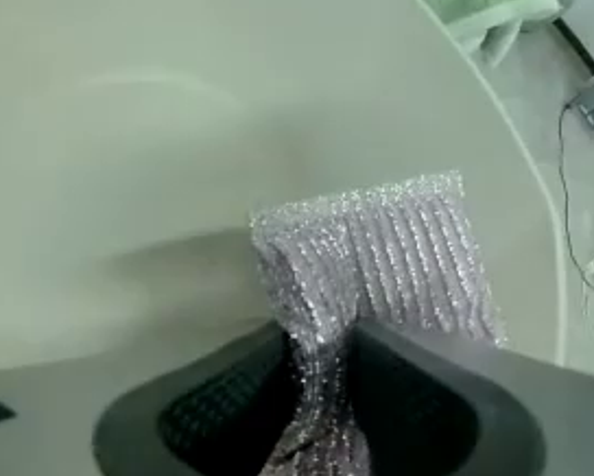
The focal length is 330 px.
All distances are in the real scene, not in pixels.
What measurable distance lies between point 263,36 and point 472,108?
111 millimetres

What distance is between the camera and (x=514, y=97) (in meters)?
1.472

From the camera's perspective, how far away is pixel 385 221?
110 mm

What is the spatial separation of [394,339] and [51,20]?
0.680ft

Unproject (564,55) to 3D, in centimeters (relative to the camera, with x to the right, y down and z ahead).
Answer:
(207.7, -131.2, 178.8)

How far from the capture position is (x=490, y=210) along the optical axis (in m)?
0.119

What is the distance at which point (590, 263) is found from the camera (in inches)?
49.36

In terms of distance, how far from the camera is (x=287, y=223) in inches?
4.29

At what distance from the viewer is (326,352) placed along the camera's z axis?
0.339 feet

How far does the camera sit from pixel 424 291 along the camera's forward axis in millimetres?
109

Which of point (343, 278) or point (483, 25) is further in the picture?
point (483, 25)

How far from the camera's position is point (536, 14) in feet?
1.553

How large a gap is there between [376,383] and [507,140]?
0.334 feet

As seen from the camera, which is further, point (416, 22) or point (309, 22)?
point (309, 22)

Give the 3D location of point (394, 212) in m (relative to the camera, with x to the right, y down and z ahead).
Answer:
(0.033, -0.008, 0.109)

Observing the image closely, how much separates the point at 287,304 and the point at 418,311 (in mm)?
44

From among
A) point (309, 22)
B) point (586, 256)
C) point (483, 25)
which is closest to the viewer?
point (309, 22)
